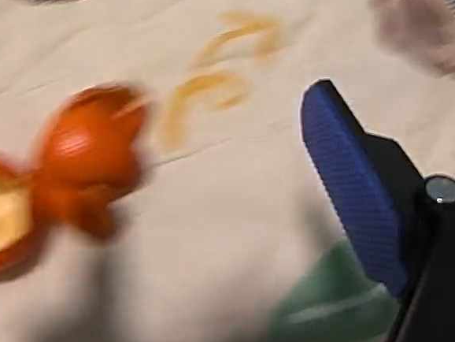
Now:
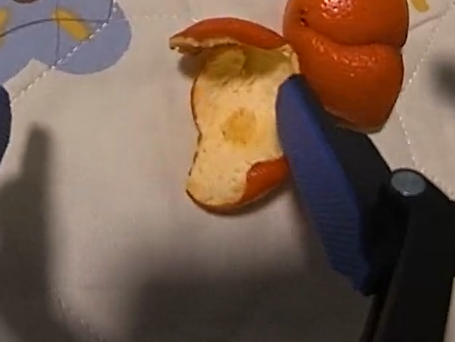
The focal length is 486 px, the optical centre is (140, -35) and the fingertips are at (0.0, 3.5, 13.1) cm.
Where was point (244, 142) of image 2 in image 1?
out of view
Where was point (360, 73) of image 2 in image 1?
[80, 204]
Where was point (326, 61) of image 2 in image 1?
[54, 192]
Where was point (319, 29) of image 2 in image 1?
[52, 168]
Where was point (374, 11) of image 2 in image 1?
[89, 161]
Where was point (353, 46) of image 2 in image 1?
[76, 184]
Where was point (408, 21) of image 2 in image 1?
[144, 164]
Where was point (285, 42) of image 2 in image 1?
[29, 173]
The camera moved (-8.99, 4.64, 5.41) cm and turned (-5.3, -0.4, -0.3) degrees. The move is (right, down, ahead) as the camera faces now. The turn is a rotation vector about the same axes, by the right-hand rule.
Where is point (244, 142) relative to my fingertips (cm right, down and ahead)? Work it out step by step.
In image 1: out of view, so can't triangulate
Depth by eye ~ 12.8 cm
Right of the camera ~ 2.9 cm
Down from the camera ~ 5.0 cm
Offset = (right, down, depth) - fingertips = (2.9, 5.0, 12.8) - (0.0, 3.5, 13.1) = (2.9, 1.5, -0.3) cm
Is that point where the fingertips would close? maybe
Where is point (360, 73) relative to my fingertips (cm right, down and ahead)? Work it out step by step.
In image 1: (80, 204)
Lens distortion: too large to triangulate
Depth by eye ~ 12.7 cm
Right of the camera ~ 6.3 cm
Down from the camera ~ 3.1 cm
Offset = (right, down, depth) - fingertips = (6.3, 3.1, 12.7) - (0.0, 3.5, 13.1) = (6.3, -0.4, -0.4) cm
Is that point where the fingertips would close? no
